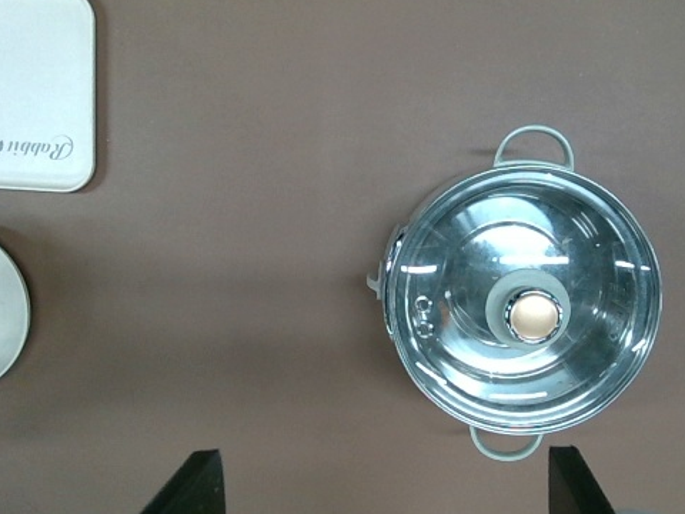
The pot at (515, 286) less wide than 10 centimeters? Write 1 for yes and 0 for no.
0

